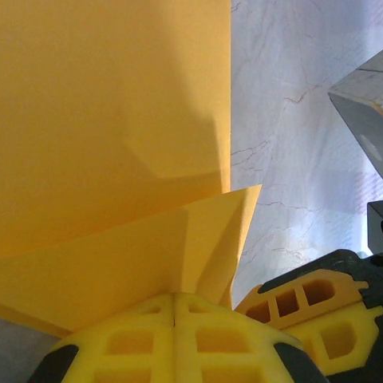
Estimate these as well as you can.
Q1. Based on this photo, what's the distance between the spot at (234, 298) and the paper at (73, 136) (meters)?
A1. 0.100 meters

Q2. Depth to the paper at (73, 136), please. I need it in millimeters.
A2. 66 millimeters

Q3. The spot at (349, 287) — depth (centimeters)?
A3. 10.4 centimeters

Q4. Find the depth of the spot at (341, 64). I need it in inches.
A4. 8.7 inches

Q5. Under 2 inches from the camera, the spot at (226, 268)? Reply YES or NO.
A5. NO

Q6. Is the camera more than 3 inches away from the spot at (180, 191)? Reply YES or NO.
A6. YES

